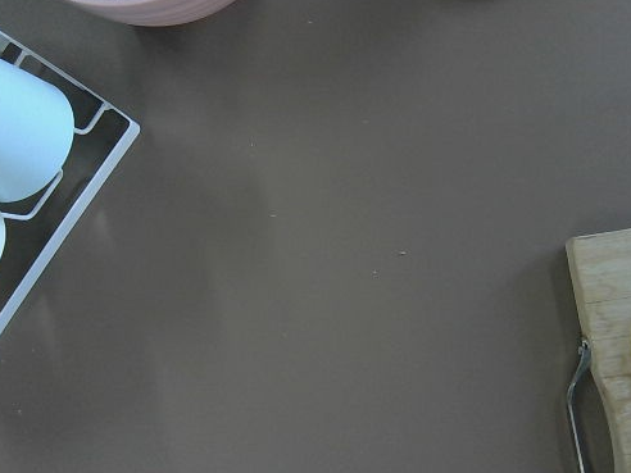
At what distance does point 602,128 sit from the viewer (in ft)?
1.249

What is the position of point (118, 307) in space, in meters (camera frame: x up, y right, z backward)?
(-0.049, -0.136, -0.410)

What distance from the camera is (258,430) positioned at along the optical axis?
38.7cm

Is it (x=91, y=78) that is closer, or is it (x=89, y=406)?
(x=89, y=406)

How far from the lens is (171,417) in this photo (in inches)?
15.60

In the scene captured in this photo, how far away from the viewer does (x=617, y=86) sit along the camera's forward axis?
1.254ft

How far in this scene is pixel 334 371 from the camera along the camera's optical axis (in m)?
0.386

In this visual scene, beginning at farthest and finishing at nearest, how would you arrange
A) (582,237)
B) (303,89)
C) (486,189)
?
(303,89)
(486,189)
(582,237)

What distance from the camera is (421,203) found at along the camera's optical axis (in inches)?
15.38

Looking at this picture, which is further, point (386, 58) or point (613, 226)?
point (386, 58)

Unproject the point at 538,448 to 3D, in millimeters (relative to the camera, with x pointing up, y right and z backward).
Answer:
(-129, 135, -363)

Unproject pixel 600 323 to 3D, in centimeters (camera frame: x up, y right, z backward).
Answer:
(-5.1, 16.8, -35.2)

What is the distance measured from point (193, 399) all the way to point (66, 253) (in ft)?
0.451

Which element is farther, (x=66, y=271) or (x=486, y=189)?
(x=66, y=271)

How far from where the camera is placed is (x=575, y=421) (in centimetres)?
36.1

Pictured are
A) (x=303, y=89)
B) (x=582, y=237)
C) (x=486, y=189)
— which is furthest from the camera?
(x=303, y=89)

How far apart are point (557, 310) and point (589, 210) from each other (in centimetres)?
6.6

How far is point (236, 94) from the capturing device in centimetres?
41.7

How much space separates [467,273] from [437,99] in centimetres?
11.7

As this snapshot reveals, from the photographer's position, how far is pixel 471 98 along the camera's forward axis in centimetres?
39.4

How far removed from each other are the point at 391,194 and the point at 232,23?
0.167m

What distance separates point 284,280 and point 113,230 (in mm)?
127

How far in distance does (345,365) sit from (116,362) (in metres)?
0.157
